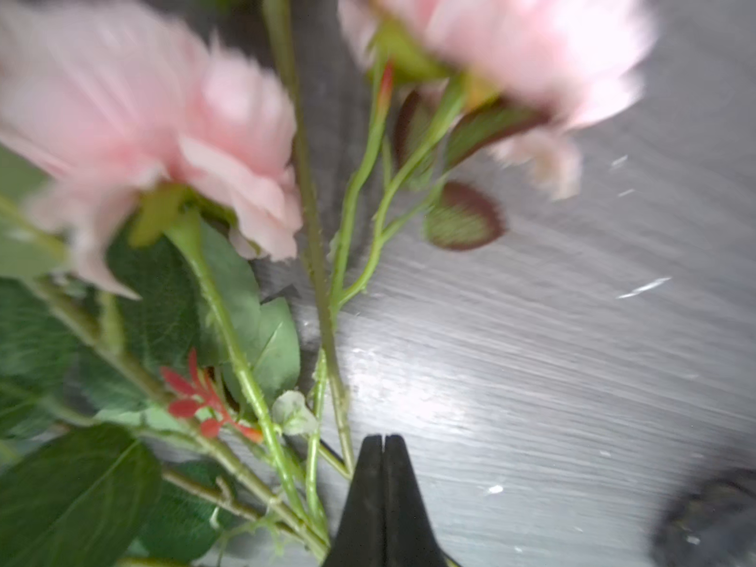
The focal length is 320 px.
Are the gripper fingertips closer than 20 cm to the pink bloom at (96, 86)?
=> yep
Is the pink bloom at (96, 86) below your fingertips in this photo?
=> nope
